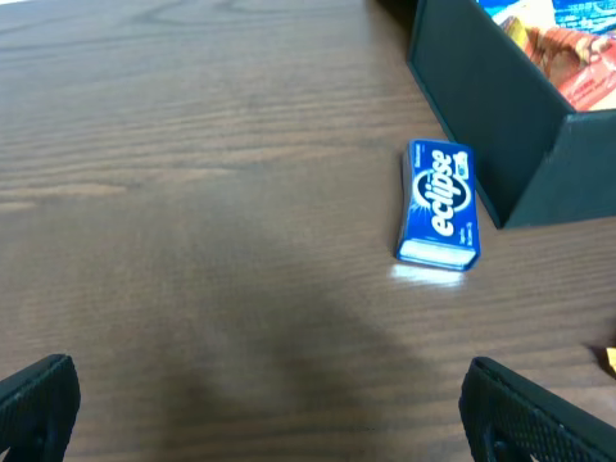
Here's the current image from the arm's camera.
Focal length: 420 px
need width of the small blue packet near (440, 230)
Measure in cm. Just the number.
3.7

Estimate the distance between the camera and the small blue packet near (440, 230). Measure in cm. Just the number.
21.2

